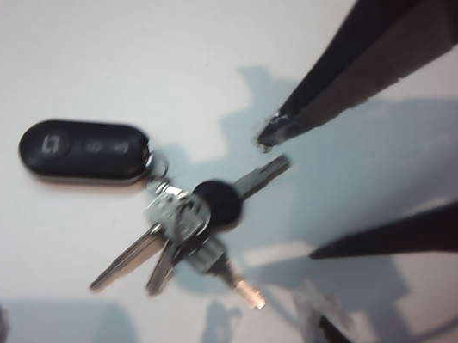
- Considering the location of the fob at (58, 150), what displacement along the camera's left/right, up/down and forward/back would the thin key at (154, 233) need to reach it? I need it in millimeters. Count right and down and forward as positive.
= (-49, -43, 0)
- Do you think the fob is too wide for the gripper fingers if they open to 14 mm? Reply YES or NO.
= YES.
